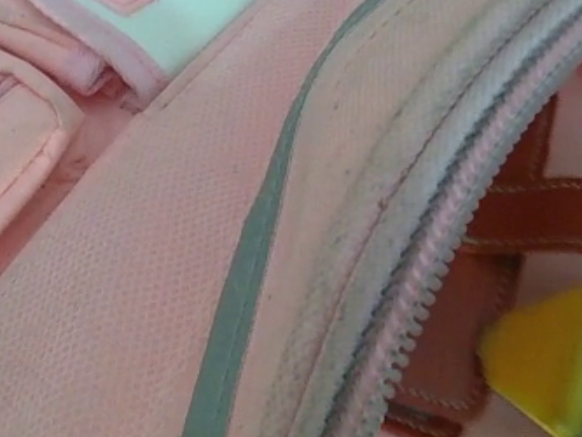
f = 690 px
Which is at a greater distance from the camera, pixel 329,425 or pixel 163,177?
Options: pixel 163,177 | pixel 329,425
pixel 163,177
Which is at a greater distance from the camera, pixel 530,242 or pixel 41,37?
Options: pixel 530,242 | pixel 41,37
pixel 41,37
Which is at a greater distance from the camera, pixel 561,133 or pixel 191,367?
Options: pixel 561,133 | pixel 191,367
pixel 561,133
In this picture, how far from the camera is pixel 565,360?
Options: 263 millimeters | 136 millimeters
136 millimeters
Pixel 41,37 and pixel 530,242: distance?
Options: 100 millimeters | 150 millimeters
150 millimeters
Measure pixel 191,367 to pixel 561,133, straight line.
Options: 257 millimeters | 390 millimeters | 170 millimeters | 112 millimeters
112 millimeters
